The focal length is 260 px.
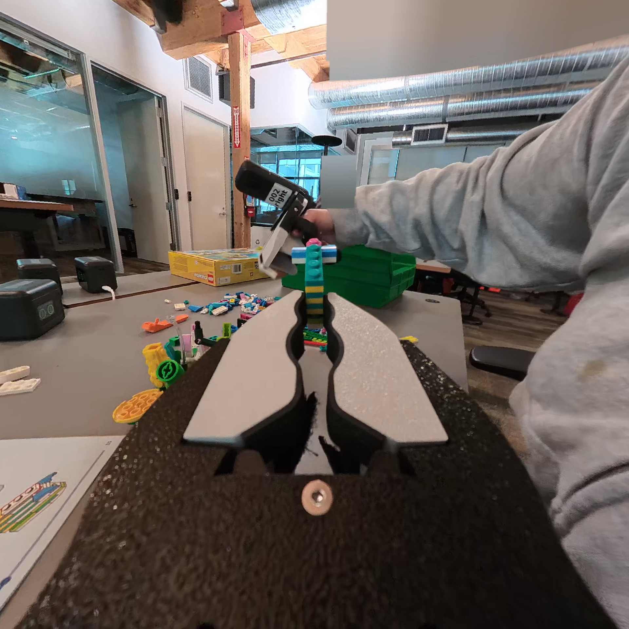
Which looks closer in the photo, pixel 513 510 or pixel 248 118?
pixel 513 510

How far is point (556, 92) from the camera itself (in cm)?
358.1

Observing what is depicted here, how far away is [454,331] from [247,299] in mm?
390

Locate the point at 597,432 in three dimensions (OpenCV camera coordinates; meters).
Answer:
(0.146, 0.061, 0.136)

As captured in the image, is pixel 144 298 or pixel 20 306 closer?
pixel 20 306

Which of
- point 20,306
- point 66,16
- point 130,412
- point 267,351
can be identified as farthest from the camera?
point 66,16

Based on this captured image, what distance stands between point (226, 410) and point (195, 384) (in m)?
0.014

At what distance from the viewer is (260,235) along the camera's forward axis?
4.749 meters

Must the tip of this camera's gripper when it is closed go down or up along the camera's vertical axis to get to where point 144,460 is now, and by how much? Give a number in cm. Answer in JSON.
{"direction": "down", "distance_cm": 4.2}

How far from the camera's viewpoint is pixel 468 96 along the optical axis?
13.532ft

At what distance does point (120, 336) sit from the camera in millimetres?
349

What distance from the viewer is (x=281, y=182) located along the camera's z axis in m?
0.397

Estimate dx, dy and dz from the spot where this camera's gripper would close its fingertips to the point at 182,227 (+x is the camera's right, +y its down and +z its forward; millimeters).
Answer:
(-2183, -1427, 4213)

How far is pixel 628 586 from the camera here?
0.106 m

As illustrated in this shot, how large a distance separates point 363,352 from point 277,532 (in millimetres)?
56

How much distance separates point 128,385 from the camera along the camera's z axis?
0.253 metres

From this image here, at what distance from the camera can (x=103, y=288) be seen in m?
0.514

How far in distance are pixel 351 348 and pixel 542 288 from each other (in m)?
0.346

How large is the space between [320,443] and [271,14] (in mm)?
3566

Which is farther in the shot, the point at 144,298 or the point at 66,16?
the point at 66,16

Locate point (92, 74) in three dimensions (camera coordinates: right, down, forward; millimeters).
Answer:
(-2633, -2855, 3135)

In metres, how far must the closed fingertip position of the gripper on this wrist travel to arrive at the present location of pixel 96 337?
0.346

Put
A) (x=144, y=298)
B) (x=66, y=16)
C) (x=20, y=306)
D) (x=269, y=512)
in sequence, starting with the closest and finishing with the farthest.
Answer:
(x=269, y=512) → (x=20, y=306) → (x=144, y=298) → (x=66, y=16)

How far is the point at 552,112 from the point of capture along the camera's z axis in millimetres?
3918

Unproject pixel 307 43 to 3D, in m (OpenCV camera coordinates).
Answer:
(-0.102, -3.923, 3.814)

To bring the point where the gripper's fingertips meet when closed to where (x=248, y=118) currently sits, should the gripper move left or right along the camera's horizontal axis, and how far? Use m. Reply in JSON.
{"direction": "left", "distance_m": 0.848}

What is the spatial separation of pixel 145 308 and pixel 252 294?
0.190 m
